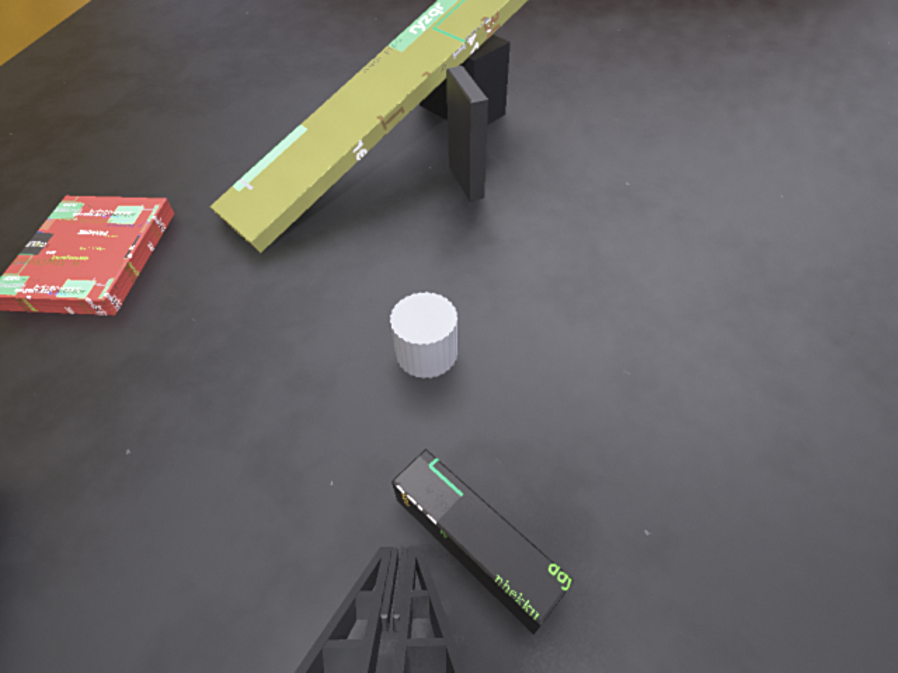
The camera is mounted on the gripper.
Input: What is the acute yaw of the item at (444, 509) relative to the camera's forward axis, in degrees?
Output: 45 deg.
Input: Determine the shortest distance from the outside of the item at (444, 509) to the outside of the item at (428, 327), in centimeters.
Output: 4.1cm.
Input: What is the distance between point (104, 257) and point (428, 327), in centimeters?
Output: 16.9cm.
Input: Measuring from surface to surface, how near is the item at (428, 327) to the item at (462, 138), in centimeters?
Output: 9.0cm.
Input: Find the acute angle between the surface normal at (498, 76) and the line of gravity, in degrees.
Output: 90 deg.
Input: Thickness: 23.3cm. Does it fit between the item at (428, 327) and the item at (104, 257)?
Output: No.
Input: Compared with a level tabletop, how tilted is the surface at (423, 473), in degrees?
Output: 0 deg.
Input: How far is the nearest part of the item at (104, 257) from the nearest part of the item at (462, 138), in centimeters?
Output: 15.6cm.
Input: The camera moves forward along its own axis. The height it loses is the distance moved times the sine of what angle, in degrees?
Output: 53 deg.
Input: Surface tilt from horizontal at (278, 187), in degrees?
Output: 17 deg.
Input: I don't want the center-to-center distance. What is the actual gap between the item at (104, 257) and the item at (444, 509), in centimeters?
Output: 16.5cm.
